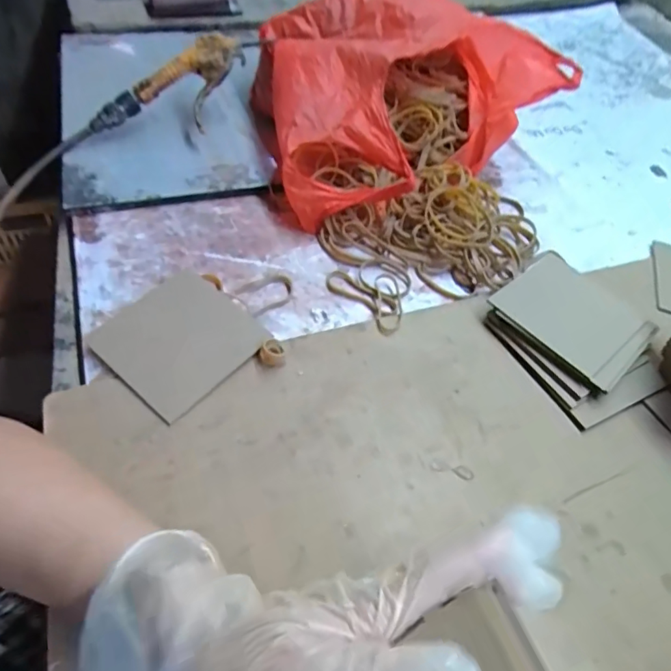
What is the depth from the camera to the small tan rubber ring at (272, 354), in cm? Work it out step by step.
Edges: (271, 338), (271, 367)
Real size across the view: about 2.3 cm
Apparent size = 367 - 338 = 29 px
Focal length: about 490 px
Depth = focal length * real size / apparent size = 490 * 2.3 / 29 = 38.9 cm
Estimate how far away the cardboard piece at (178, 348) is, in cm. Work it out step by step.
Edges: (127, 386), (230, 298)
Real size across the view: about 10.9 cm
Apparent size = sqrt((230 - 127)^2 + (386 - 298)^2) = 135 px
Depth = focal length * real size / apparent size = 490 * 10.9 / 135 = 39.6 cm
